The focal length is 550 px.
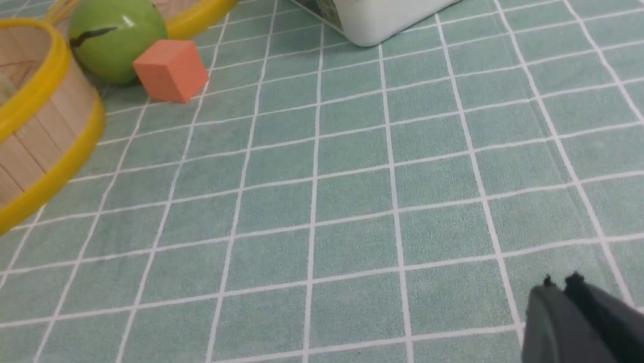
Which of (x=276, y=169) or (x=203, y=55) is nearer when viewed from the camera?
(x=276, y=169)

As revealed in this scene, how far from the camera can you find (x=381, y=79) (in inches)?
15.71

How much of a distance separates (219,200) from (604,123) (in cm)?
23.1

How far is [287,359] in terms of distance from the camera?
0.820 ft

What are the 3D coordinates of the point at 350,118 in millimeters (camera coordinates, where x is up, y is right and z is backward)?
(43, 19, -374)

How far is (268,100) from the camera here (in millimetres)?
418

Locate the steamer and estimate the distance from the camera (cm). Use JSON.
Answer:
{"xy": [23, 102], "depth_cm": 37.0}

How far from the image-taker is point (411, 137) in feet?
1.127

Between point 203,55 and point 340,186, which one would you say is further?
point 203,55

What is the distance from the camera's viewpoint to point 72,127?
1.338 ft

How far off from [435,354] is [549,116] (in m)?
0.169

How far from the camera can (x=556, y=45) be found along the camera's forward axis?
1.232ft

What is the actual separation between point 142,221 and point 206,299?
8.7cm

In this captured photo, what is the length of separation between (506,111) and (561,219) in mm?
93

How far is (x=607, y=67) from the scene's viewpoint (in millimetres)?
345

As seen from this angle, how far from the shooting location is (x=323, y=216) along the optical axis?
0.311 metres

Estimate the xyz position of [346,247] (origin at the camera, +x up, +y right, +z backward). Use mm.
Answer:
(-35, 13, -290)

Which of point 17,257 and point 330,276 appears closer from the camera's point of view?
point 330,276
